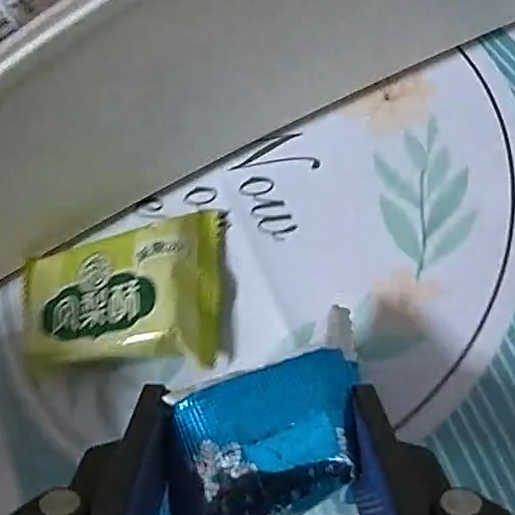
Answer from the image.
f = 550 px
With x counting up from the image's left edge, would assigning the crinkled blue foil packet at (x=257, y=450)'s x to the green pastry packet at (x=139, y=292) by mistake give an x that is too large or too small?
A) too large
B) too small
A

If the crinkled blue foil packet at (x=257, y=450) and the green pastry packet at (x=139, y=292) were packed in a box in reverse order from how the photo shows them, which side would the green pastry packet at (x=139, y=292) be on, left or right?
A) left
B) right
B

